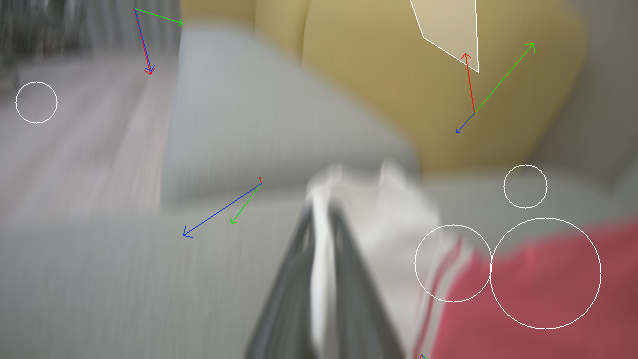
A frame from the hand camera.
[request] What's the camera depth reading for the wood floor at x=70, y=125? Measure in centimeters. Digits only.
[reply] 116.1
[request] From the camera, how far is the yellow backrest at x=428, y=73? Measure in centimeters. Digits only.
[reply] 62.5
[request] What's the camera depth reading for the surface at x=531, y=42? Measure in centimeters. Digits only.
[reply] 46.4
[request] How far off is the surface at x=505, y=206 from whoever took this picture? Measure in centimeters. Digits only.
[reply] 35.6
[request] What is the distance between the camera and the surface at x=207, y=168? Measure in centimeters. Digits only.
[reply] 42.5
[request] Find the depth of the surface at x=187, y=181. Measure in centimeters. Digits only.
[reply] 42.1
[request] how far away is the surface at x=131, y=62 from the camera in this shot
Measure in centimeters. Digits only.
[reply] 221.6
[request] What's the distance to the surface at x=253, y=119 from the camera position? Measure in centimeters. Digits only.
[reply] 54.3
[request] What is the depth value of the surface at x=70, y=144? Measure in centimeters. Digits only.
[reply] 103.0
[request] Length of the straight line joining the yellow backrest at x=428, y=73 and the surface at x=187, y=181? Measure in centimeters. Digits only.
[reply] 59.7
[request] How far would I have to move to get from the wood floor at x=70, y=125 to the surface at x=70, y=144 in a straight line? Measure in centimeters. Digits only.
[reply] 21.8
